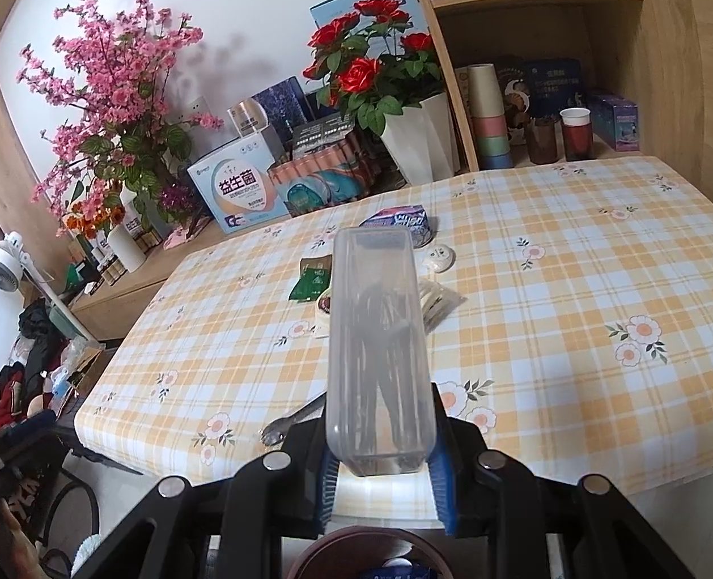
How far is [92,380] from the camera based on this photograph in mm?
929

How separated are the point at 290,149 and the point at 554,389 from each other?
0.829 m

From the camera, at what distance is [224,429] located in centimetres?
36.7

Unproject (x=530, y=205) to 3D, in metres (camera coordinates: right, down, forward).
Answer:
(0.268, -0.135, 0.487)

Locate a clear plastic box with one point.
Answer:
(377, 355)

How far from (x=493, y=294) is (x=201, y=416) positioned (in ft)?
1.284

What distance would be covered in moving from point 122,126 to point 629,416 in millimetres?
1368

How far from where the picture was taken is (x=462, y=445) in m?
0.079

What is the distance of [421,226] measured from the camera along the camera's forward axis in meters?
0.500

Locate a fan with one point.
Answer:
(3, 267)

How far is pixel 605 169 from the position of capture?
1.633 ft

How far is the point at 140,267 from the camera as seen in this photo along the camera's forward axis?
1.225 metres

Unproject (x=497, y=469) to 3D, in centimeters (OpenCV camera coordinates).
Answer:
(3.2, 4.1, 6.7)

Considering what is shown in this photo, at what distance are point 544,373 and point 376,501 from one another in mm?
188

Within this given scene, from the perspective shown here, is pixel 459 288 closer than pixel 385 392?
No

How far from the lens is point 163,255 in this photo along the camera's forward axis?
1181 mm

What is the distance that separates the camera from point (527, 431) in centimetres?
24.3

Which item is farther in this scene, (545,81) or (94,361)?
(94,361)

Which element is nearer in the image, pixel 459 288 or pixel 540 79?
pixel 459 288
